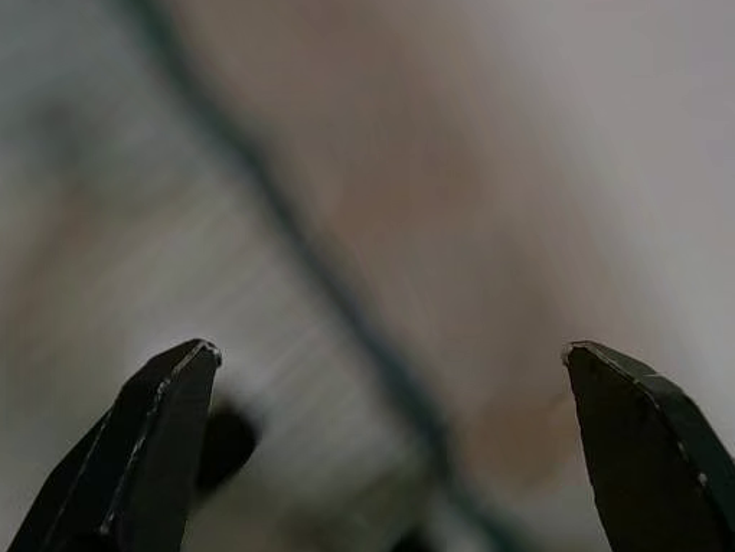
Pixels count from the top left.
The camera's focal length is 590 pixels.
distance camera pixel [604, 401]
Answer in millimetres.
97 mm
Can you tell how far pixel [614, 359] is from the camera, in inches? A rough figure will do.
4 in
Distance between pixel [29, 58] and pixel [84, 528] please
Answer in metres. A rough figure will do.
0.80 m
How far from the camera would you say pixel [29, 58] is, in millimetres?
703 mm
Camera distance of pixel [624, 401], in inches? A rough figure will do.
4 in
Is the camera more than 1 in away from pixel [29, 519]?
yep
